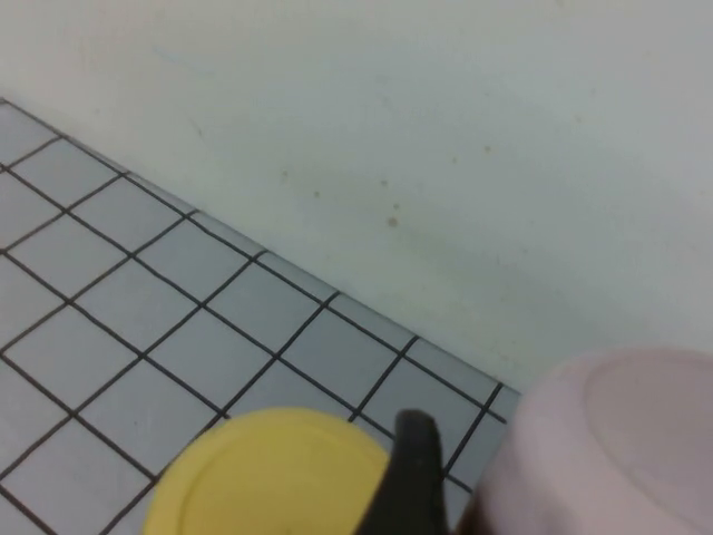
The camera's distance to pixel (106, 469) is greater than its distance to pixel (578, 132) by 6.7 centimetres.
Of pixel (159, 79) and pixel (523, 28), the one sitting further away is pixel (159, 79).
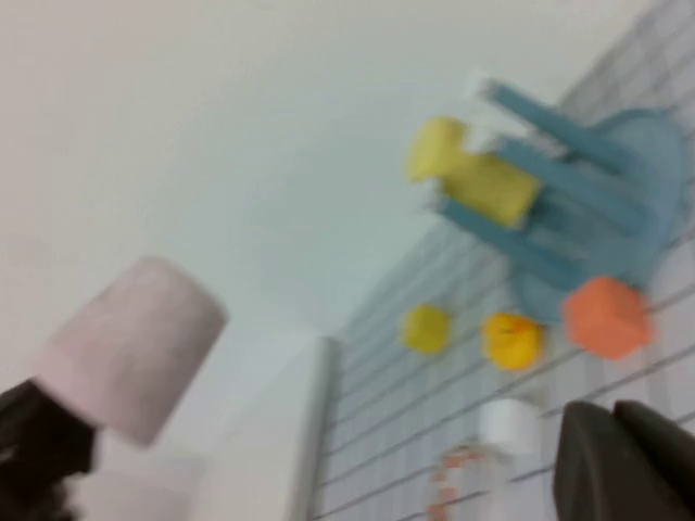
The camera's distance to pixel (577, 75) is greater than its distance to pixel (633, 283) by 18.7 centimetres.
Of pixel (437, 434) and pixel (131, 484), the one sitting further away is pixel (131, 484).
